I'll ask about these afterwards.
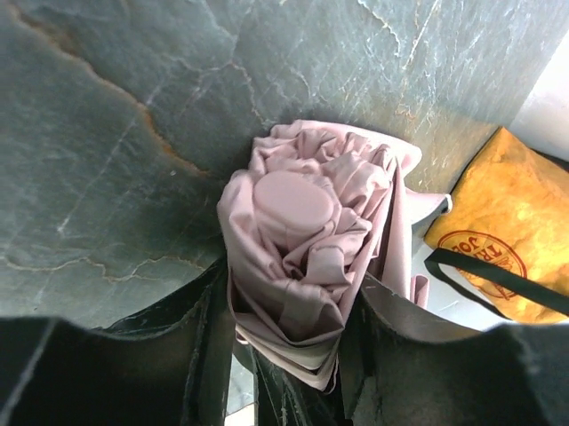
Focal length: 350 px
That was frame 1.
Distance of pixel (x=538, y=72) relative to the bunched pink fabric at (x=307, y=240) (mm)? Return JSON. {"result_mm": 603}
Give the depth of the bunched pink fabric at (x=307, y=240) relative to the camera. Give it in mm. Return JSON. {"result_mm": 99}
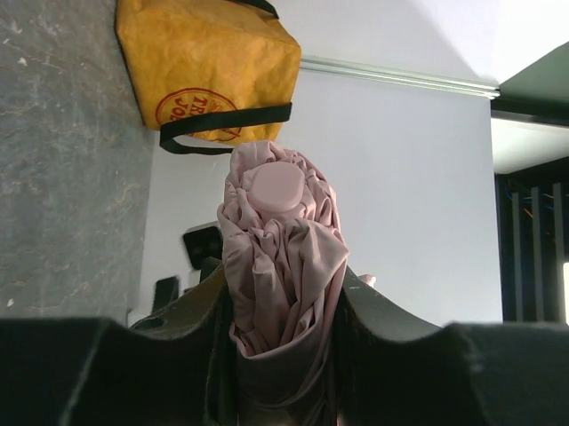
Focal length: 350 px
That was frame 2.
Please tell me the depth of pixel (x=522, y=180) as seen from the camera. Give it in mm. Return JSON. {"result_mm": 2232}
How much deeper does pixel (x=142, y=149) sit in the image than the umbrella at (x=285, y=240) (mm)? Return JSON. {"result_mm": 589}
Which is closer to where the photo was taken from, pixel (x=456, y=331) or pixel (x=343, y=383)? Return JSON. {"result": "pixel (x=456, y=331)"}
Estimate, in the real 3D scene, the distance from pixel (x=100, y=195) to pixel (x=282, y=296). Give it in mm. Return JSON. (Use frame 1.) {"result_mm": 53}
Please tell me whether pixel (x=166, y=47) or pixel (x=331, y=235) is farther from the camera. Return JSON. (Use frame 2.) {"result": "pixel (x=166, y=47)"}
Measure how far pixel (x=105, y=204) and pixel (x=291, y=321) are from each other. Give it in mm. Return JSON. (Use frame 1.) {"result_mm": 55}
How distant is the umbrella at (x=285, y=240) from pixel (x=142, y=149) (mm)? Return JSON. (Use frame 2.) {"result_mm": 670}
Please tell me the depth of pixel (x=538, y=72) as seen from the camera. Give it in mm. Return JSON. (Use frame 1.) {"result_mm": 520}
